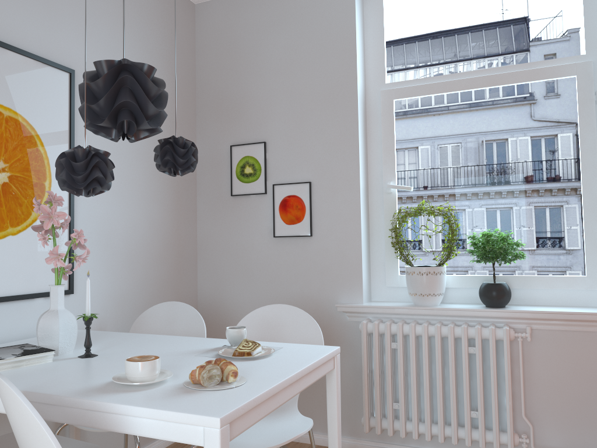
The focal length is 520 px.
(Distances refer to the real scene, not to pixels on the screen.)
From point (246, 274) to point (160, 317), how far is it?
0.75 metres

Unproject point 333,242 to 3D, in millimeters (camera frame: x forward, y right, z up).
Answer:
(2982, 293, -139)

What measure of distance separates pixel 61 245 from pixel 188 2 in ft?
6.19

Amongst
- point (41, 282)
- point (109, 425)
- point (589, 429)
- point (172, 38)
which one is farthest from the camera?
point (172, 38)

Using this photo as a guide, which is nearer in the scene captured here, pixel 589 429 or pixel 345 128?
pixel 589 429

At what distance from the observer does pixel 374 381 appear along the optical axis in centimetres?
272

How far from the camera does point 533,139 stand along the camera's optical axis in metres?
2.73

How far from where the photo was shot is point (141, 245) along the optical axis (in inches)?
113

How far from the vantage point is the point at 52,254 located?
71.8 inches

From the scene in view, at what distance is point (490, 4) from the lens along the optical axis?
2.88 m

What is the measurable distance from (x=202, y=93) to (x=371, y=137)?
1150mm

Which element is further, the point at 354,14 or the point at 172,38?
the point at 172,38

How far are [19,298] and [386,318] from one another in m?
1.81

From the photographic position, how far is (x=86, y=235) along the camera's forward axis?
98.2 inches

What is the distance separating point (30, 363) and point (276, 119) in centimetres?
202

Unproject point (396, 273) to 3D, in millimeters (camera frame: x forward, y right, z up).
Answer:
(2984, 654, -321)

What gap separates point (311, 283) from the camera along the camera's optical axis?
3.03 metres

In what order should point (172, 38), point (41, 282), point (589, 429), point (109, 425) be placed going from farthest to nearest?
1. point (172, 38)
2. point (589, 429)
3. point (41, 282)
4. point (109, 425)

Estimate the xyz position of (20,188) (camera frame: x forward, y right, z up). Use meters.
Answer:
(2.16, -1.10, 0.13)

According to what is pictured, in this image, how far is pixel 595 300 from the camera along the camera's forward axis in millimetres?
2596

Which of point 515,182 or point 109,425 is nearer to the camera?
point 109,425

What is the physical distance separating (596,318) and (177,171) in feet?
6.57

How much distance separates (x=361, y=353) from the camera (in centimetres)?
289
